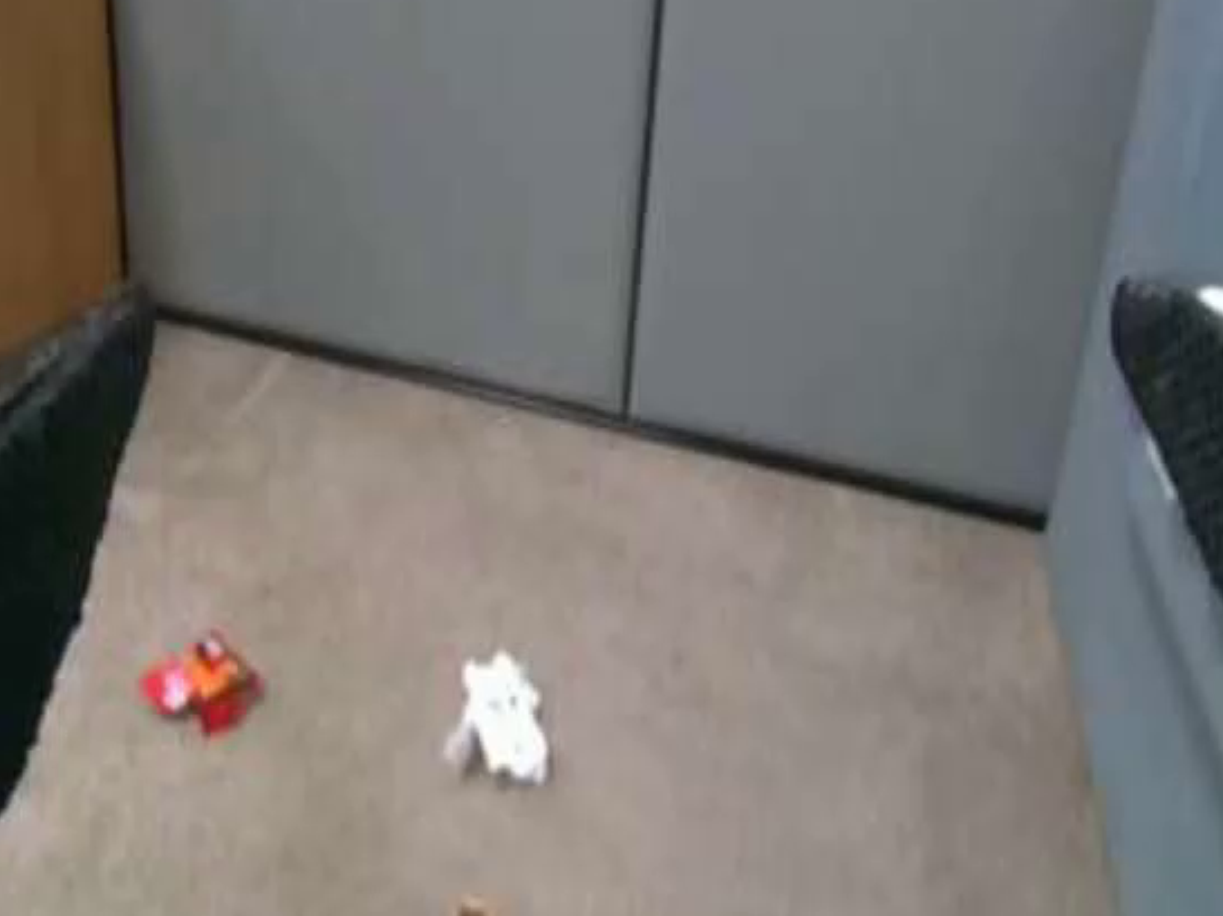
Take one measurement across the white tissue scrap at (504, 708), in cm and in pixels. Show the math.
True size ≈ 7.1 cm
Edges: (493, 772), (514, 660)
Size in pixels = √((514 − 493)² + (772 − 660)²) = 114 px
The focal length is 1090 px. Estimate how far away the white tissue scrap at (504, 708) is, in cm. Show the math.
Distance = focal length × true size ÷ size in pixels = 1090 × 7.1 ÷ 114 = 67.9 cm
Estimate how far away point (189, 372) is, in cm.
106.1
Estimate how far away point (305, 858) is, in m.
0.636
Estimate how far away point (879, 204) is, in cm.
92.3
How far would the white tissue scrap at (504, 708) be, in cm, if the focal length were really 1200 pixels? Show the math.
Distance = focal length × true size ÷ size in pixels = 1200 × 7.1 ÷ 114 = 74.7 cm
